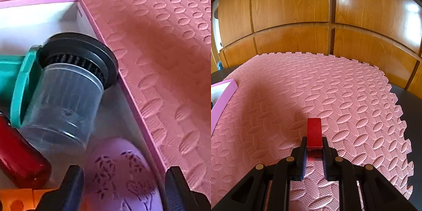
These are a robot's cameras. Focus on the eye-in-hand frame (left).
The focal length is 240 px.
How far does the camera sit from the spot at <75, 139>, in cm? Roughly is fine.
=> 13
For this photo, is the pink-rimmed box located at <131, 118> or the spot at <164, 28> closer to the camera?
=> pink-rimmed box located at <131, 118>
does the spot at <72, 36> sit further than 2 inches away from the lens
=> Yep.
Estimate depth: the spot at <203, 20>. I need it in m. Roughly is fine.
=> 0.32
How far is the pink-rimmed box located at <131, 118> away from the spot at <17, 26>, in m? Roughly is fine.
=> 0.16
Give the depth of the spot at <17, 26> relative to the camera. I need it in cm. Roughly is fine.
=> 23
